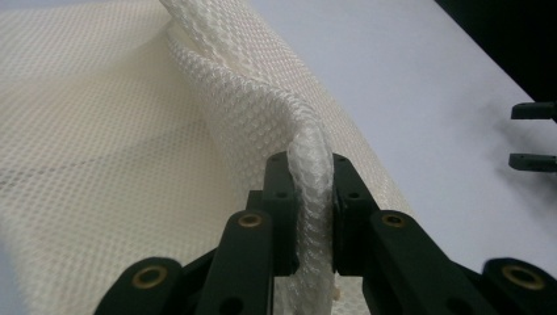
<question>Please report the distance between the lens and point 19,108.</question>
<answer>19.8 cm or so.</answer>
<question>Give the depth of point 87,173 relative to the camera.</question>
<answer>It's about 19.0 cm away.</answer>
<question>the camera and point 58,231 less than 10 cm apart? Return a boolean.</question>
<answer>false</answer>
<question>Is point 368,166 less than 17 cm away from where the picture was taken? Return a boolean.</question>
<answer>false</answer>
<question>Give me the depth of point 223,204.</question>
<answer>21.0 cm or so.</answer>
<question>quick check: point 217,282 or point 125,12 closer to cam?</question>
<answer>Pretty sure it's point 217,282.</answer>
